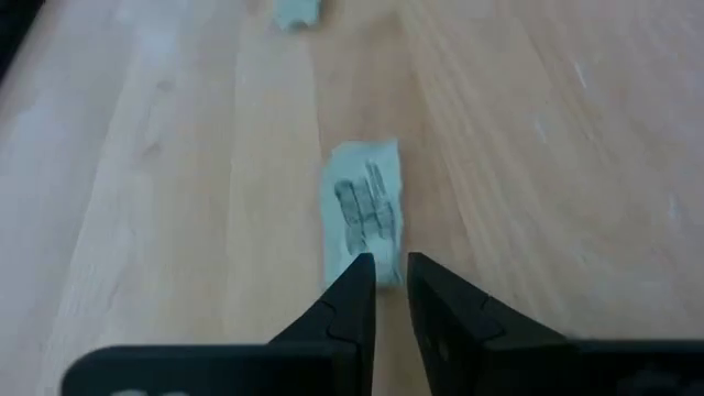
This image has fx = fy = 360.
the Stevia sachet at (365, 218) lateral offset from jaws (millimeters; use signs: + is right): -6
jaw tips to the Stevia sachet at (365, 218) forward along the gripper's pointing direction (millimeters): 24
